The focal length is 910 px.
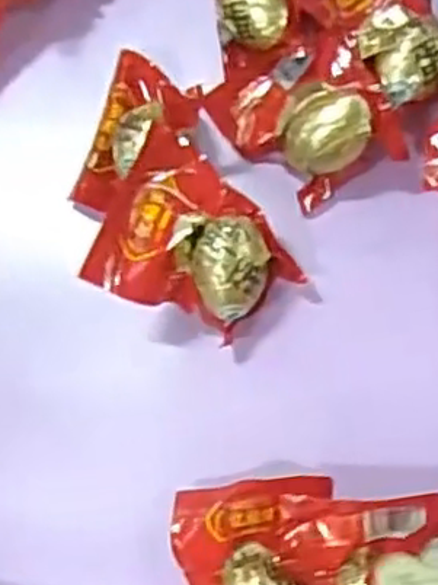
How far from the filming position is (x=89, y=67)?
625mm

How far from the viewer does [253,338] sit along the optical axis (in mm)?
554

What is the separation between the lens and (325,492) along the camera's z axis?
20.70 inches

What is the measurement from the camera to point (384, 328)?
0.544 m

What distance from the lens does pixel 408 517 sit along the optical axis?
0.499 meters

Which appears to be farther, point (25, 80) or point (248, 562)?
point (25, 80)

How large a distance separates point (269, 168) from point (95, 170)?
10.6 centimetres

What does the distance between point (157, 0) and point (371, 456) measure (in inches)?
12.84

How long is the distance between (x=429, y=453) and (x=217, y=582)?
14.8 cm

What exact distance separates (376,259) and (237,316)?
0.091 meters

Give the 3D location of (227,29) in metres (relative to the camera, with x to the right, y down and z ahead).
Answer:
(0.007, -0.156, 0.568)

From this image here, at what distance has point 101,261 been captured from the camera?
20.50 inches

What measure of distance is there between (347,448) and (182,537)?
0.113m

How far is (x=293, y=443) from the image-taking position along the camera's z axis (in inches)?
21.51

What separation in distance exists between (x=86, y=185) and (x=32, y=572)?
242 mm

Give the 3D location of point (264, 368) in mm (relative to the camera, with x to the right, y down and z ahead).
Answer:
(28, 47, 553)

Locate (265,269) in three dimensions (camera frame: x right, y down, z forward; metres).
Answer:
(0.028, -0.012, 0.533)

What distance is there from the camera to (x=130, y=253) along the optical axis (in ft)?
1.714

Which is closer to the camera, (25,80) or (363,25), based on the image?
(363,25)

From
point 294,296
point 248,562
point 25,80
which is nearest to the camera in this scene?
point 248,562

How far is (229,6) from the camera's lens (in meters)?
0.557

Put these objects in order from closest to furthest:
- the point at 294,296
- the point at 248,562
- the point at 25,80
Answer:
the point at 248,562 < the point at 294,296 < the point at 25,80

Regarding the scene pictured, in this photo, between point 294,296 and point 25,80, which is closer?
point 294,296
